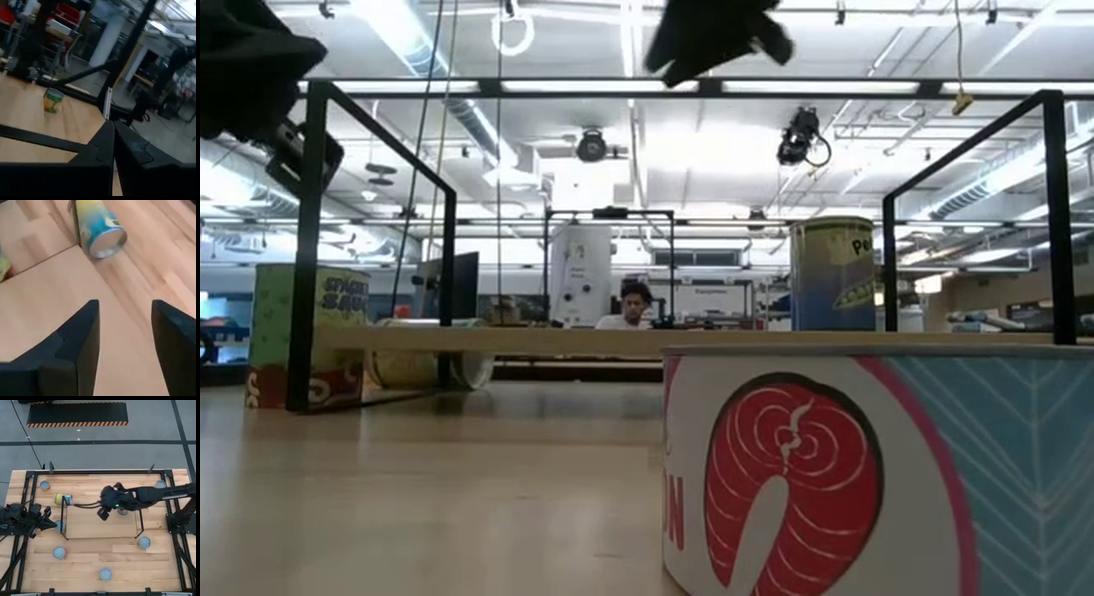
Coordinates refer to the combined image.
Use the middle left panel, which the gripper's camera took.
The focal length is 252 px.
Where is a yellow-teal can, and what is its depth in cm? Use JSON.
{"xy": [100, 222], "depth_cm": 38.3}
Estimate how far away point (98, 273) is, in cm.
37.4
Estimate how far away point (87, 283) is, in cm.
36.4
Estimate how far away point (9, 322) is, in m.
0.334
